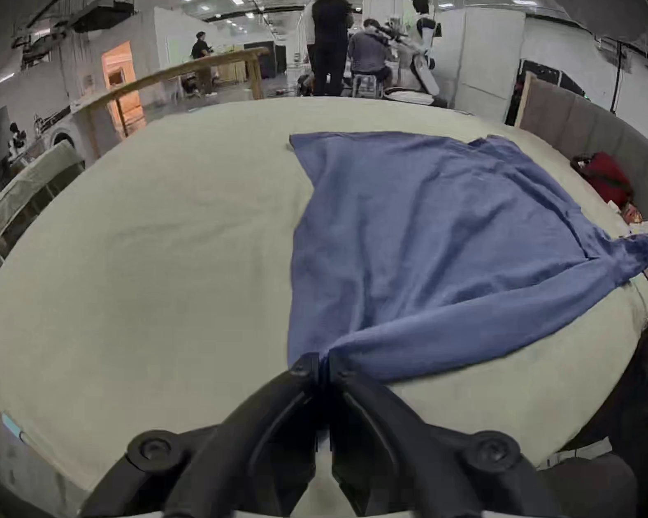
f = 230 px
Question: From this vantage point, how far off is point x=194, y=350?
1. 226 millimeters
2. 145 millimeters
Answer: 2

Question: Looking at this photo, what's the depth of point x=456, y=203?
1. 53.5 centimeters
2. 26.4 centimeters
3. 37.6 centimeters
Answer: 2

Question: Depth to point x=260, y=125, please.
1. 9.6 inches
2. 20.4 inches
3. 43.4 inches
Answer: 2

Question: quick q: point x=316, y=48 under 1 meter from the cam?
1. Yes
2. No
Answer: 2

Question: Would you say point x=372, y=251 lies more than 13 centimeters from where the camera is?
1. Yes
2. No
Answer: 1

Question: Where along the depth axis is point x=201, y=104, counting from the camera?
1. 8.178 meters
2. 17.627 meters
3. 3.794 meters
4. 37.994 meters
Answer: 3

